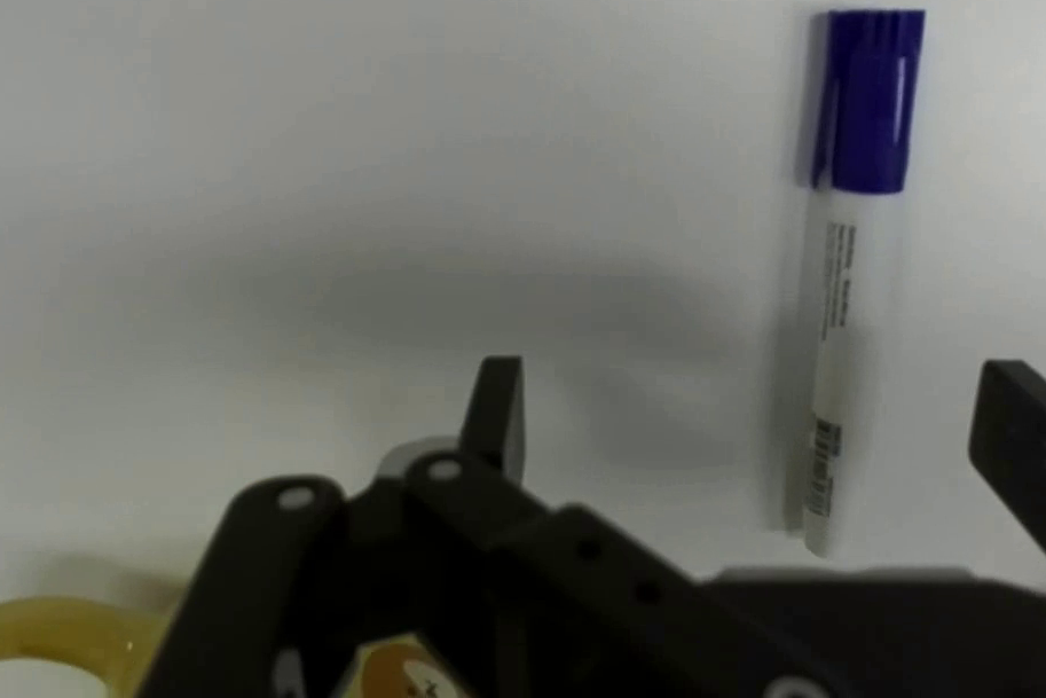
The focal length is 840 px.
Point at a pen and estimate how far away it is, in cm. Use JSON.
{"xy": [873, 48], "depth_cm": 17.2}
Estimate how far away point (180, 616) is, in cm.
8.9
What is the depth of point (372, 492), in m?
0.120
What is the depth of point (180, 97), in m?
0.164
